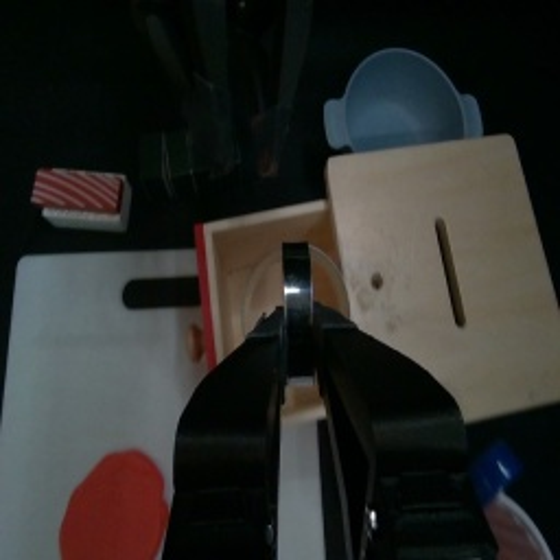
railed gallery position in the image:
not in frame
real distance the pale wooden box at pixel (427,241) to the spot at (449,147):
6.1 cm
